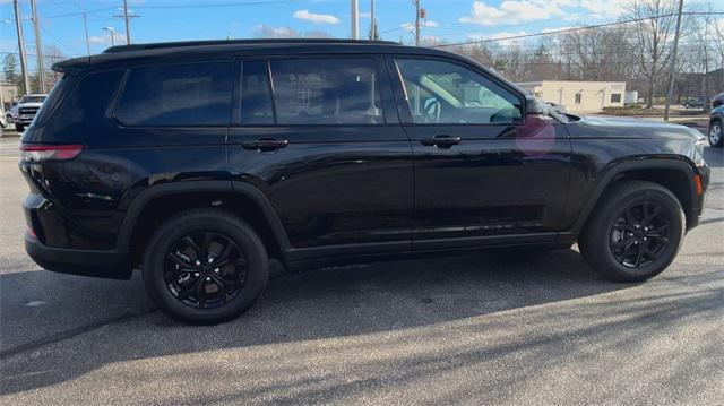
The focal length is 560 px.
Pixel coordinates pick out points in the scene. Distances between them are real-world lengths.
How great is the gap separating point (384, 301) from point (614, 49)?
84.0m

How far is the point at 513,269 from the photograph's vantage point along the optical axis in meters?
4.91

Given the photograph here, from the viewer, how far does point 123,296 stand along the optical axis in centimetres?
437

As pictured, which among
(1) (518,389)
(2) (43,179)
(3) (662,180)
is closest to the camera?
(1) (518,389)

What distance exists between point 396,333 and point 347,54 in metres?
1.93

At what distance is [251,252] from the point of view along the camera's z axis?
376cm

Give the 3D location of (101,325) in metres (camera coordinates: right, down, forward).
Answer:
(-1.78, 0.83, 3.84)

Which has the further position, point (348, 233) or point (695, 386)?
point (348, 233)

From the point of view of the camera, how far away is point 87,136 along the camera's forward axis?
3502mm

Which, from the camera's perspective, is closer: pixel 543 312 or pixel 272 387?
pixel 272 387

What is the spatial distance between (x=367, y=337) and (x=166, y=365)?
1219mm

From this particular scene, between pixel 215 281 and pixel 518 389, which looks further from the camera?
pixel 215 281

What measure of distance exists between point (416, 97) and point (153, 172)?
184 centimetres

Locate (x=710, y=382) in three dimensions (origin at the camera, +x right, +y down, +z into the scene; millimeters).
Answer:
(1856, 957, 2994)

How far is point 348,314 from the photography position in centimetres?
398

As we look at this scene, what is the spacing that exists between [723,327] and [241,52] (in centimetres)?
366

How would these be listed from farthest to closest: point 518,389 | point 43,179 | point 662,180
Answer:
point 662,180, point 43,179, point 518,389

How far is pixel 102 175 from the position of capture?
3.50 meters

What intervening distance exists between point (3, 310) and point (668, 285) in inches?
199

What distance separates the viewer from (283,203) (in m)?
3.75

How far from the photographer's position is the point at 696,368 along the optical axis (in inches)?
124

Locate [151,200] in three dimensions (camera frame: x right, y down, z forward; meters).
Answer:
(-1.34, -0.01, 3.57)

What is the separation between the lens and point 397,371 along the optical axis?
3.16 m
